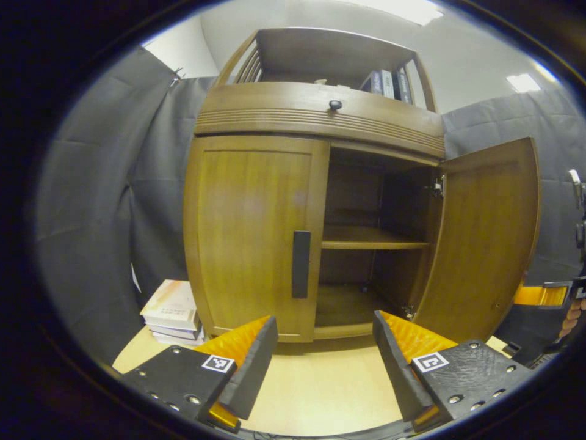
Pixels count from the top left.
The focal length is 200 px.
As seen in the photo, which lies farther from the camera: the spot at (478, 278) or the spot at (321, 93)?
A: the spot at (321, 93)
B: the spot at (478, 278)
A
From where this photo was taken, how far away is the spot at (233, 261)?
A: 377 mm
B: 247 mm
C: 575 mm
A
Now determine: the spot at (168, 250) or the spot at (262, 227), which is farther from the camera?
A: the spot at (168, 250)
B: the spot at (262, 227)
A
